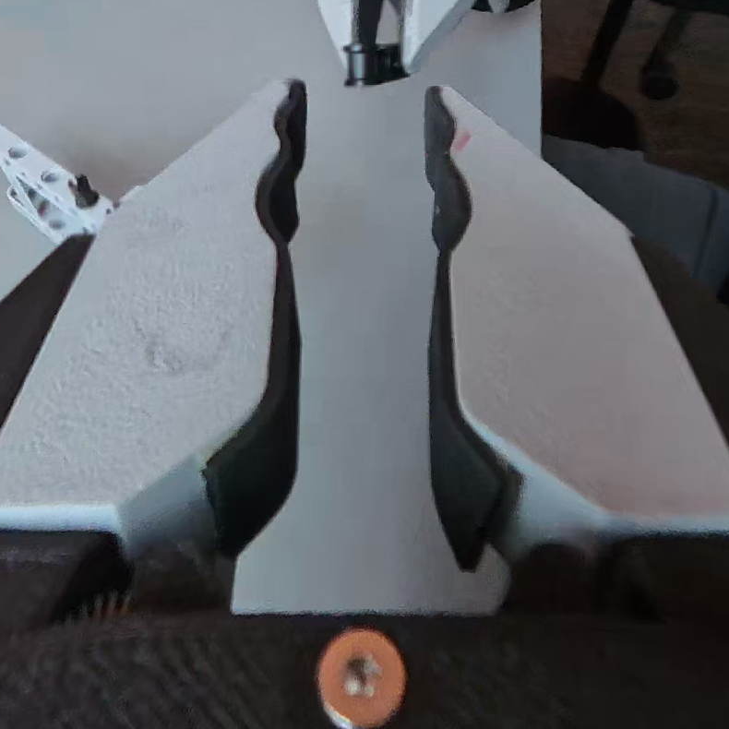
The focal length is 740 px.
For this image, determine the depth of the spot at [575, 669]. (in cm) 5.8
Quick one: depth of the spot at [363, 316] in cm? 23.8
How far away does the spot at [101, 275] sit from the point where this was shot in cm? 8.9
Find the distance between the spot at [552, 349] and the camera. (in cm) 8.1
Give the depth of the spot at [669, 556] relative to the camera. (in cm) 6.7
